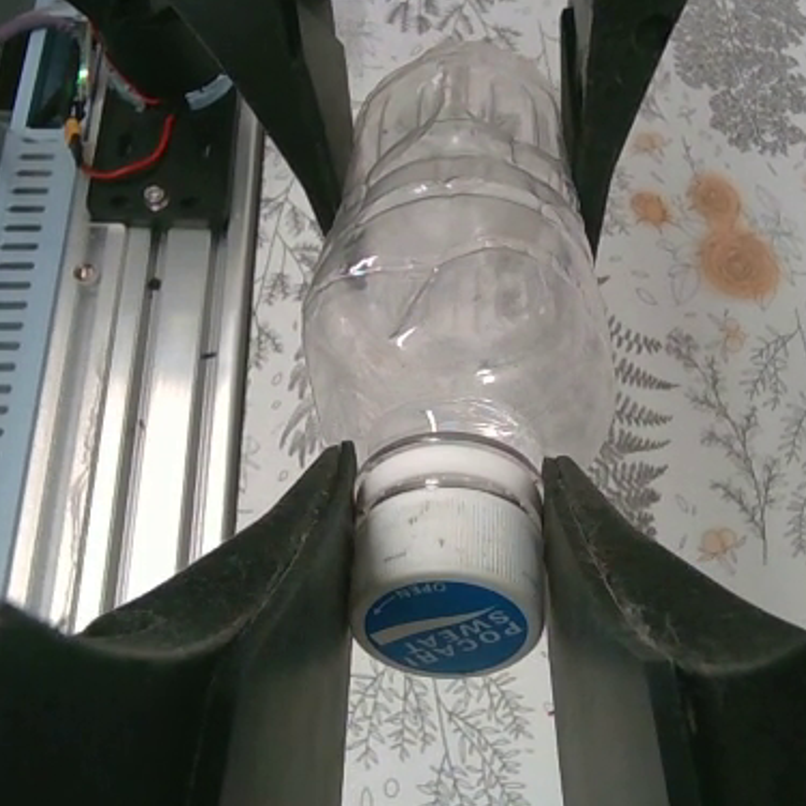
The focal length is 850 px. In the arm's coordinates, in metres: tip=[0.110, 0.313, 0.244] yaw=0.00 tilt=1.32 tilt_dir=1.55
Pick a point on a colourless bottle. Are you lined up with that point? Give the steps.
Colourless bottle: pixel (456, 314)
Spot straight below the gripper: (454, 472)
Gap right in the picture ~ 0.000 m
Gap up in the picture ~ 0.031 m
Picture right, in the arm's axes = (cos(yaw), sin(yaw)) = (cos(0.00), sin(0.00)) = (1.000, 0.000)
Picture up, in the arm's axes = (-sin(yaw), cos(yaw)) = (0.000, 1.000)
Move = gap right * picture right + gap up * picture up = 0.000 * (1.000, 0.000) + 0.031 * (0.000, 1.000) = (0.000, 0.031) m
New position = tip + move = (0.110, 0.313) + (0.000, 0.031) = (0.110, 0.344) m
Length of the move = sqrt(0.000**2 + 0.031**2) = 0.031 m
Lined up (within 0.02 m)? 0.031 >= 0.02, so no
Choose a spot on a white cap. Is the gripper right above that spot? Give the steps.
White cap: pixel (445, 594)
Spot straight below the gripper: (454, 472)
Gap right in the picture ~ -0.003 m
Gap up in the picture ~ -0.025 m
Picture right, in the arm's axes = (cos(yaw), sin(yaw)) = (cos(0.00), sin(0.00)) = (1.000, 0.000)
Picture up, in the arm's axes = (-sin(yaw), cos(yaw)) = (0.000, 1.000)
Move = gap right * picture right + gap up * picture up = -0.003 * (1.000, 0.000) + (-0.025) * (0.000, 1.000) = (-0.003, -0.025) m
New position = tip + move = (0.110, 0.313) + (-0.003, -0.025) = (0.107, 0.288) m
Length of the move = sqrt((-0.003)**2 + (-0.025)**2) = 0.025 m
Lined up (within 0.02 m)? 0.025 >= 0.02, so no
